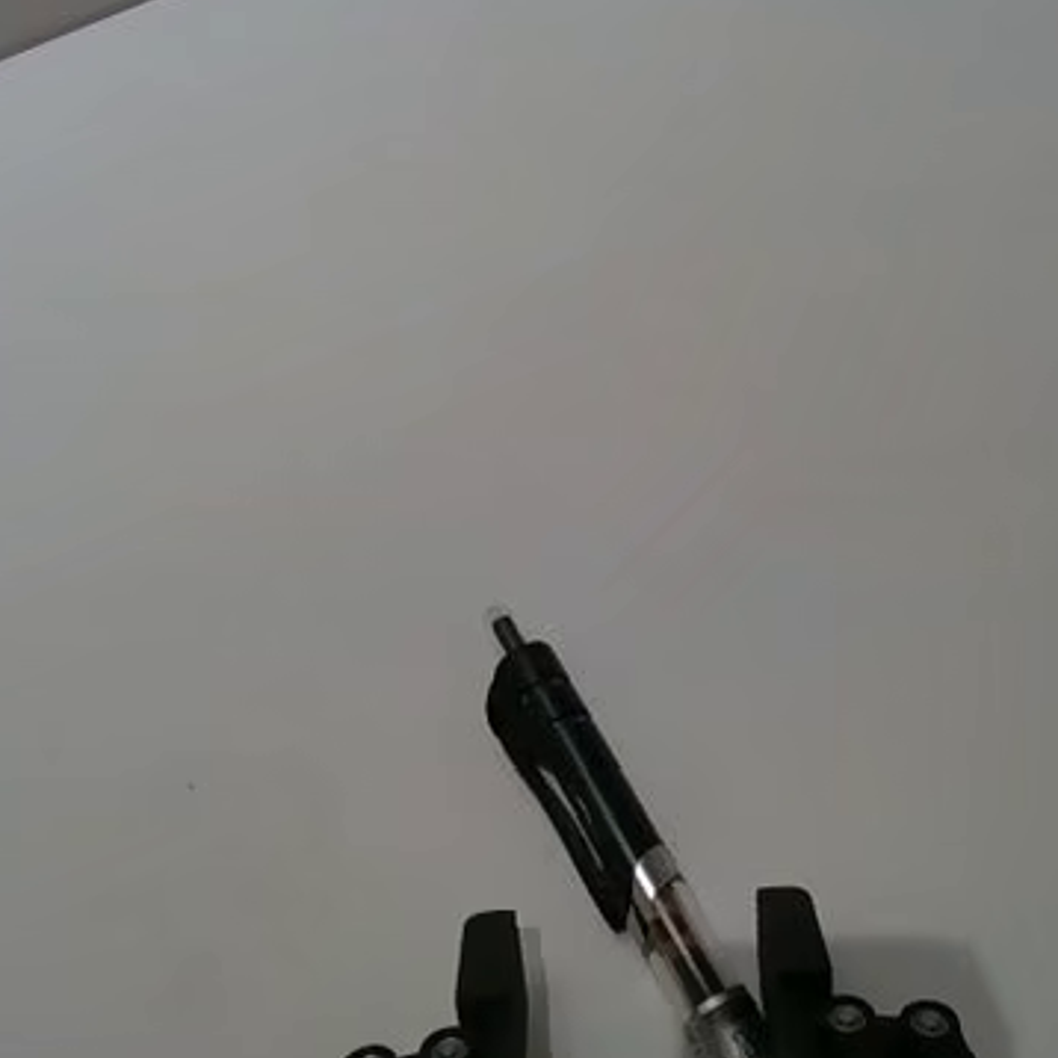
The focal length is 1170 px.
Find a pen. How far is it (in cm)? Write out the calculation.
Position in the image: (545, 728)
Edge pixels: (602, 912), (676, 869)
Size in the image = sqrt((676 - 602)**2 + (912 - 869)**2) = 86 px
Physical size ~ 1.3 cm
Depth = focal length * physical size / size in the image = 1170 * 1.3 / 86 = 17.7 cm
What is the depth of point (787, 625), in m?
0.20
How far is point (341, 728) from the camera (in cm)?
20.2
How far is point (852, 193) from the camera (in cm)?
23.7
